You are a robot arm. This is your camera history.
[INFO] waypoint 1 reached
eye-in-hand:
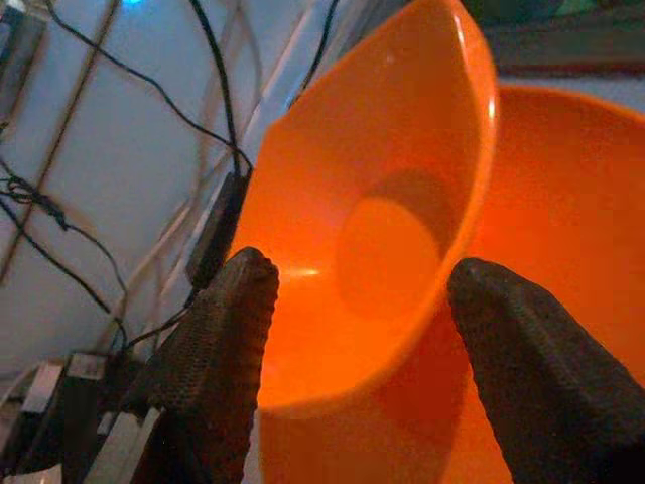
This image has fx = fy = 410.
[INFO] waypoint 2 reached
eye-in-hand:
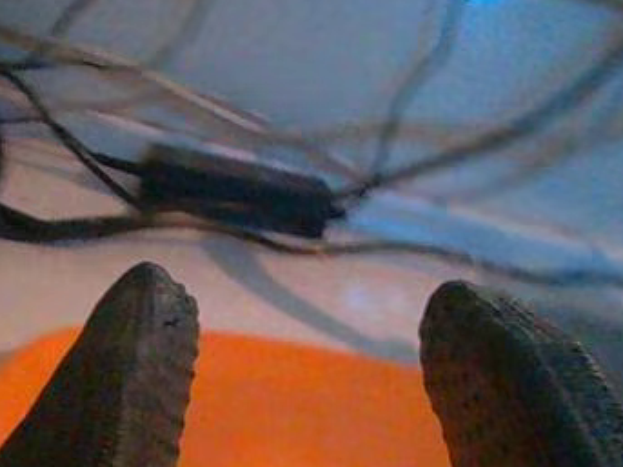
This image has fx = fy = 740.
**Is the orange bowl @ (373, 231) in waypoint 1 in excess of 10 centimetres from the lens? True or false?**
True

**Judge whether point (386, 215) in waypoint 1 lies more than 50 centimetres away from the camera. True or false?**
False

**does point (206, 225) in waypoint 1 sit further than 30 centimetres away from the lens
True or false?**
True

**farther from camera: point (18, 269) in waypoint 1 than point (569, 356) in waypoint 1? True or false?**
True

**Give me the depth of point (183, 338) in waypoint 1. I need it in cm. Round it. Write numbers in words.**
Seven centimetres

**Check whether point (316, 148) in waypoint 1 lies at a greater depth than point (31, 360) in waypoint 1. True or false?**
False

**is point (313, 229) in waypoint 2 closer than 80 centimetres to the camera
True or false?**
True

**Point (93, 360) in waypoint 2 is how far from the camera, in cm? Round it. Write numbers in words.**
Seven centimetres

